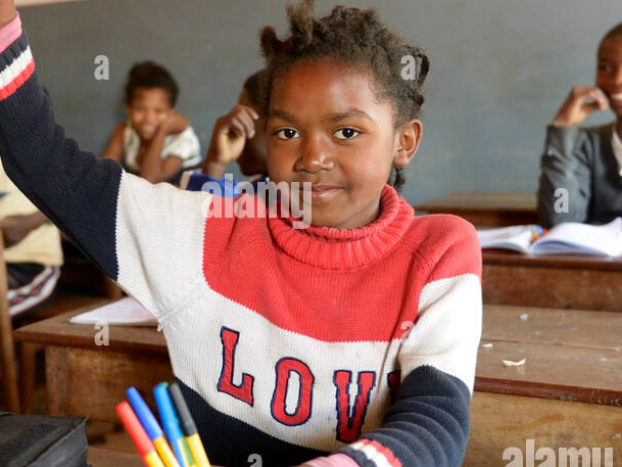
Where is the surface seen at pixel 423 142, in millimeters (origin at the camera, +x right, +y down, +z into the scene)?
(480, -390, 4062)

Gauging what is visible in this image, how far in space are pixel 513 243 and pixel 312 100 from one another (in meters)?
1.23

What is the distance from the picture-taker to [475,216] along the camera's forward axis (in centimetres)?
334

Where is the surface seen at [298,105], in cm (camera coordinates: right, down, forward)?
(-2, -16, 121)

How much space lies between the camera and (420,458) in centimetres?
94

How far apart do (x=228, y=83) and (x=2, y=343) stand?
172 cm

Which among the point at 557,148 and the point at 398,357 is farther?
the point at 557,148

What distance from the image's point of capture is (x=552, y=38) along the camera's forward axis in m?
3.75

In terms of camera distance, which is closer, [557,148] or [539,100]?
[557,148]

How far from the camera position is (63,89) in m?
4.71

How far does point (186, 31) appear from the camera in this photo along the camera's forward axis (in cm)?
440

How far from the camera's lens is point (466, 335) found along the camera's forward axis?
110 cm

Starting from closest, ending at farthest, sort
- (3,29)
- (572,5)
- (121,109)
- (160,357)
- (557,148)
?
(3,29)
(160,357)
(557,148)
(572,5)
(121,109)

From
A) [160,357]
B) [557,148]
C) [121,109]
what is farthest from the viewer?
[121,109]

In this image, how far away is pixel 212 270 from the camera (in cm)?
123

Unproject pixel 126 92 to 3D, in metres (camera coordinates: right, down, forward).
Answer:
(-0.87, -0.66, 4.34)

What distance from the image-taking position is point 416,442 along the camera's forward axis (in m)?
0.94

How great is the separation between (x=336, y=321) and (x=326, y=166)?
0.20 metres

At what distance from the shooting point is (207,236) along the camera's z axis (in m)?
1.24

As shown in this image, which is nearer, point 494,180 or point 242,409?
point 242,409

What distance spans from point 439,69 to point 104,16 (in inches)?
67.7

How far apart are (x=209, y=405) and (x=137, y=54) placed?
11.6ft

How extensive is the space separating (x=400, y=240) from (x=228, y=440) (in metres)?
0.35
